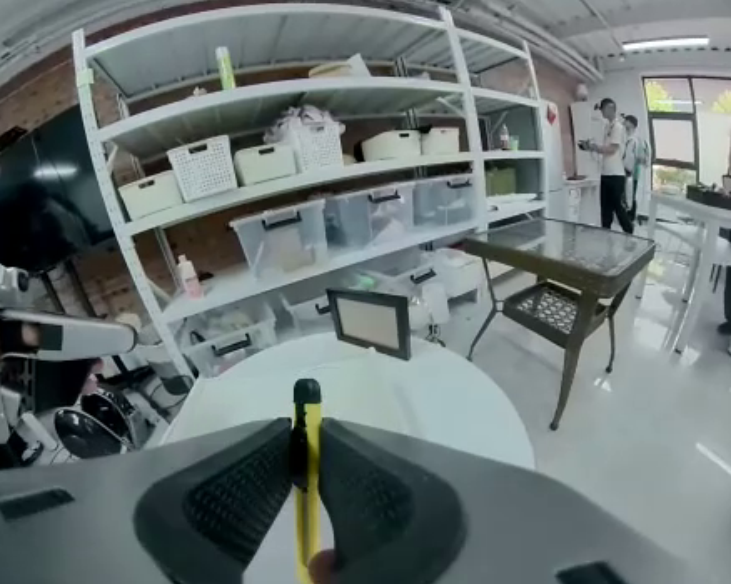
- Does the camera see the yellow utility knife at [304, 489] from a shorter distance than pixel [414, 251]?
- yep
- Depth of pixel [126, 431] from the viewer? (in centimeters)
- approx. 77.6 cm
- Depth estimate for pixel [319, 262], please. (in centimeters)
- approx. 118.0 cm
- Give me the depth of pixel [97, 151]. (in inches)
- approx. 22.5 in
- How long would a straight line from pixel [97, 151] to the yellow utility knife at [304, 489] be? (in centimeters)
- approx. 128.3 cm
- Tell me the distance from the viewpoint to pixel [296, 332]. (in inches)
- approx. 49.3 in
